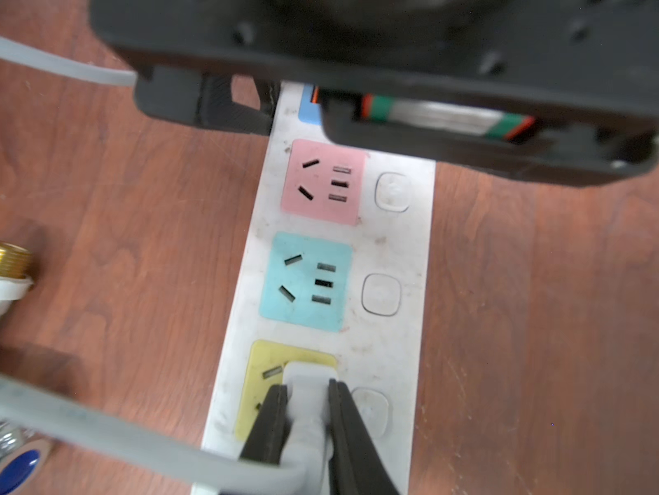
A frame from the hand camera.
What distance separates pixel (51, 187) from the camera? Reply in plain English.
It's about 14.4 centimetres away.

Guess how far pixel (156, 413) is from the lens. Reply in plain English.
Pixel (156, 413) sits about 12.6 centimetres away.

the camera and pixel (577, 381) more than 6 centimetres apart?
Yes.

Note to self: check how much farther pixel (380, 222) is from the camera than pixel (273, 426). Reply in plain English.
Close to 4.4 centimetres.

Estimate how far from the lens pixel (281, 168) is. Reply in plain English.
Maybe 11.8 centimetres.

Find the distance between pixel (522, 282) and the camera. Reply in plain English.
14.9 centimetres, roughly.

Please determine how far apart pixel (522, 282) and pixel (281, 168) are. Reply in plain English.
Roughly 13.3 centimetres.

